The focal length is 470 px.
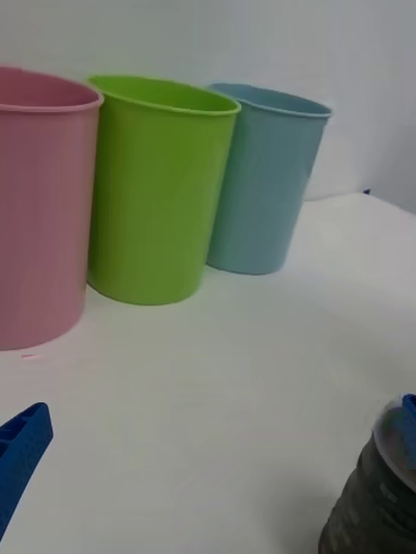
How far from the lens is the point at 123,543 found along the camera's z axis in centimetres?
30.0

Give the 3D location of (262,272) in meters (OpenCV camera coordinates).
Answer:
(0.076, -0.006, 0.655)

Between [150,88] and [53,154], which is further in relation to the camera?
[150,88]

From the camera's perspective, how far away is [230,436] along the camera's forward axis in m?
0.393

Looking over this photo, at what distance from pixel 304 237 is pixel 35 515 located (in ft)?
2.002

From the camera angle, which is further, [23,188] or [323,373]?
[323,373]

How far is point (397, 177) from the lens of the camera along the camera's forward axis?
3.850ft

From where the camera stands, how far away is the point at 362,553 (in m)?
0.263

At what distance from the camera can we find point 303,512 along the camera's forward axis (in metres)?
0.338

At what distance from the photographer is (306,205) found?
93.5cm

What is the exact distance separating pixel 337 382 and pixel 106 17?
1.513ft

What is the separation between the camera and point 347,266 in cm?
72.9

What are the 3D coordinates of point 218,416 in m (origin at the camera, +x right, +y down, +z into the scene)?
(0.009, 0.123, 0.413)

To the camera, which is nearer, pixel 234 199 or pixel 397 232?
pixel 234 199

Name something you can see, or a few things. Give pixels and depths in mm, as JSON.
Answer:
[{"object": "bottle", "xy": [392, 524], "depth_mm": 244}]

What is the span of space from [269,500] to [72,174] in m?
0.303

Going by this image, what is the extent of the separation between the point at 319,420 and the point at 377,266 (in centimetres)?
39.7

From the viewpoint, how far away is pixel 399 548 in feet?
0.809
